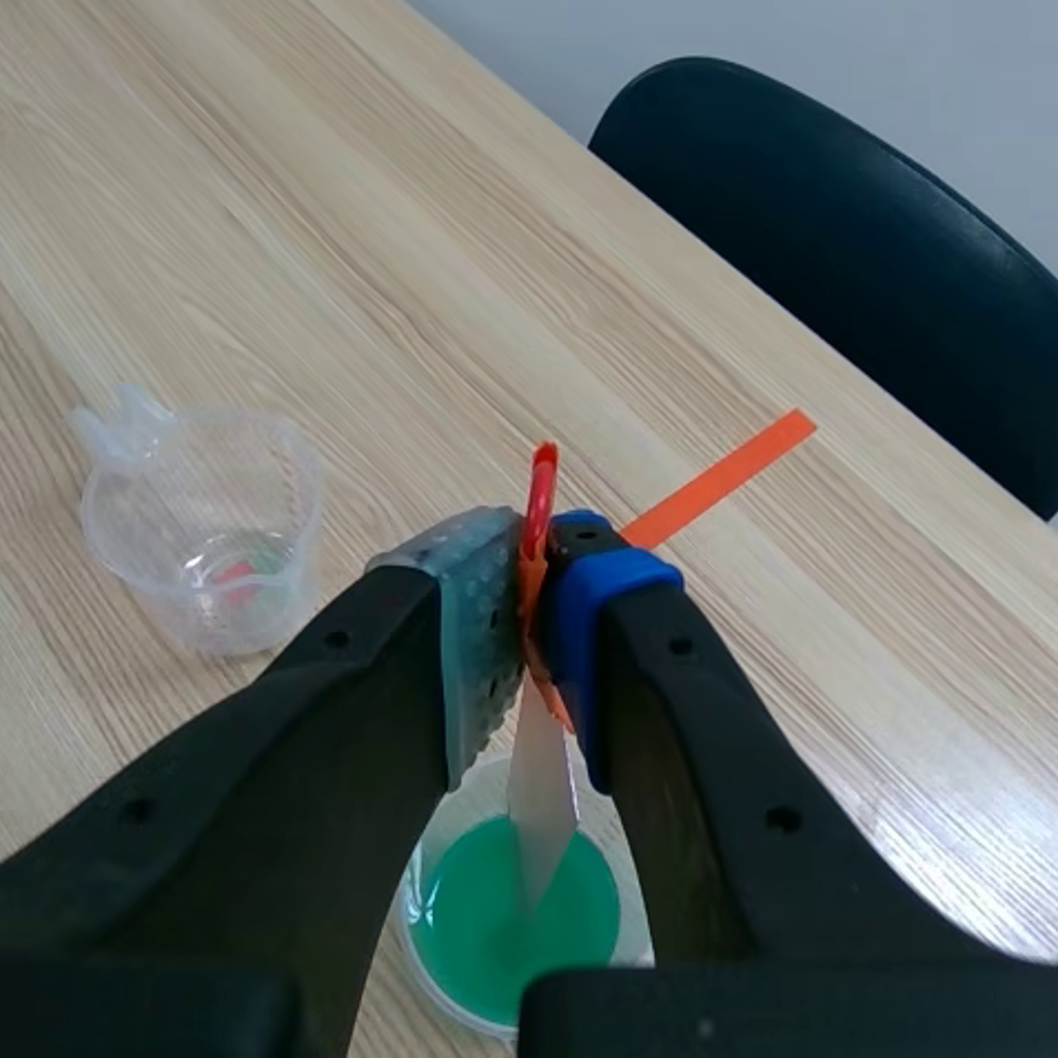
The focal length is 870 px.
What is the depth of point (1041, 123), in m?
1.016
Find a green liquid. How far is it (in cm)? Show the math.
Position in the image: (482, 948)
Endpoints: (427, 971), (600, 854)
Size in pixels = √((600 − 427)² + (971 − 854)²) = 209 px
True size ≈ 8.2 cm
Depth = focal length × true size / size in pixels = 870 × 8.2 / 209 = 34.1 cm
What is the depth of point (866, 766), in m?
0.429
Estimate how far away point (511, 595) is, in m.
0.124
